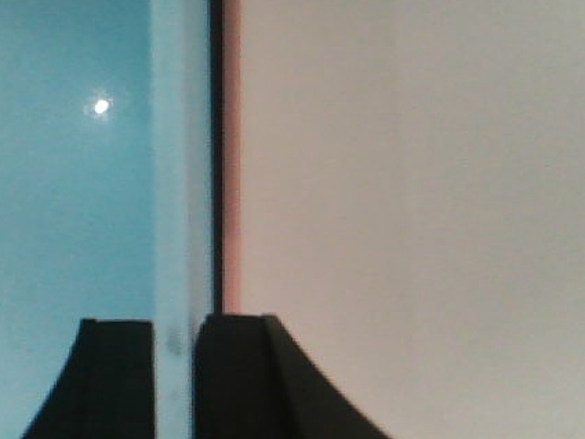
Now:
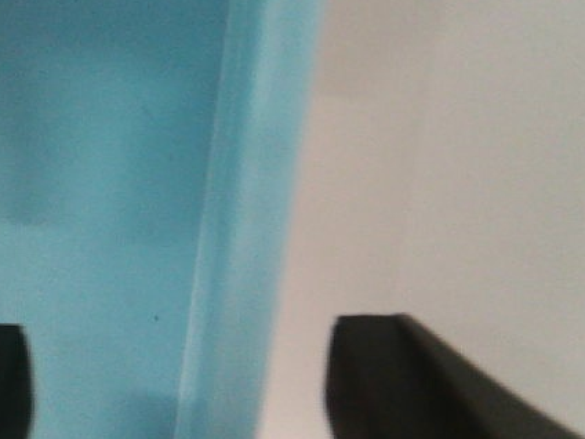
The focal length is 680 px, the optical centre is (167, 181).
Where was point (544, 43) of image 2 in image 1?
[469, 85]
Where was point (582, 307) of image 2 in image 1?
[534, 270]
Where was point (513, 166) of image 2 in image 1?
[463, 173]
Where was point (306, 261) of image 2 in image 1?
[324, 260]
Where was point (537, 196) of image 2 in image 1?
[484, 193]
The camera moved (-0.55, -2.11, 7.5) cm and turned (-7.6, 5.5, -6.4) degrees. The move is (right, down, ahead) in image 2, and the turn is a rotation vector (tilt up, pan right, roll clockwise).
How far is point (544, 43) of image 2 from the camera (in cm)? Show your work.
In image 1: (469, 85)
Lens distortion: small
Without the rotation = (469, 85) rotated by (7.6, -5.5, 6.4) degrees = (414, 27)
Parallax in x = 414 - 544 = -130 px
Pixels from centre = 414 - 167 = 247 px
Depth = (focal length * move right - pixels from centre * move ahead) / parallax = (680 * (-0.55) - 247 * 7.5) / (-130) = (-374 - 1852.5) / (-130) = -2226.5 / (-130) = 17.1 cm
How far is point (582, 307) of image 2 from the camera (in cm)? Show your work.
In image 1: (534, 270)
Lens distortion: small
Without the rotation = (534, 270) rotated by (7.6, -5.5, 6.4) degrees = (444, 212)
Parallax in x = 444 - 582 = -138 px
Pixels from centre = 444 - 167 = 277 px
Depth = (focal length * move right - pixels from centre * move ahead) / parallax = (680 * (-0.55) - 277 * 7.5) / (-138) = (-374 - 2077.5) / (-138) = -2451.5 / (-138) = 17.8 cm
